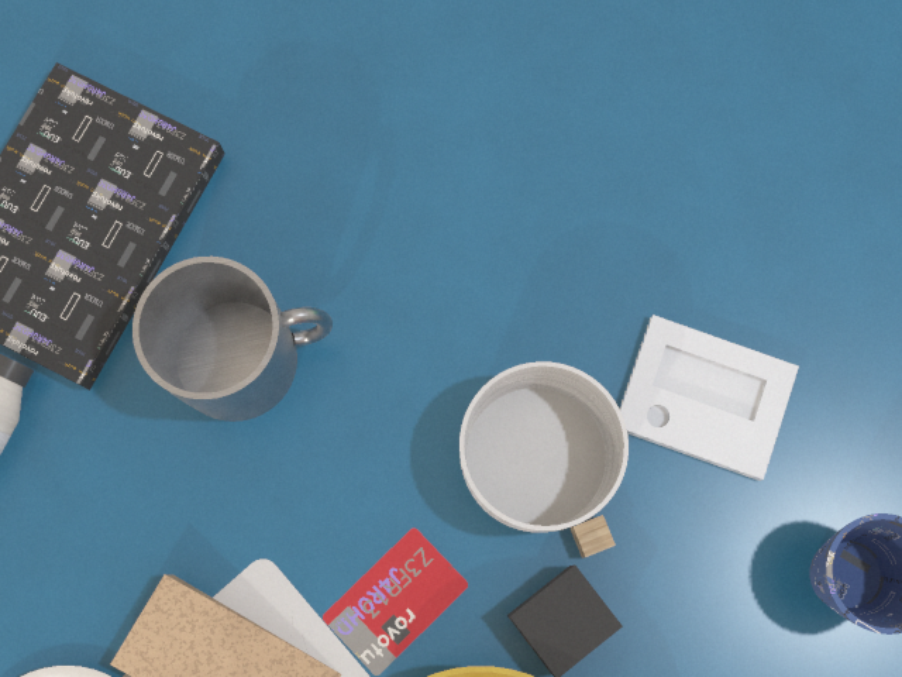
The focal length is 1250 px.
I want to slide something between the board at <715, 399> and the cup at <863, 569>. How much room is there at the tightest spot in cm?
~5.6 cm
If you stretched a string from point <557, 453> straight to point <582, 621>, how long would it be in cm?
~11.7 cm
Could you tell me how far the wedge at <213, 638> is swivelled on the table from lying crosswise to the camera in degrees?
~30 deg
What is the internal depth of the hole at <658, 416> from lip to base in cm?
~0.8 cm
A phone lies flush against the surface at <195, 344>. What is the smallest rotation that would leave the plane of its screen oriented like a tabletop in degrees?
~0 deg
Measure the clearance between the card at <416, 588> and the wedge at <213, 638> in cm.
~1.5 cm
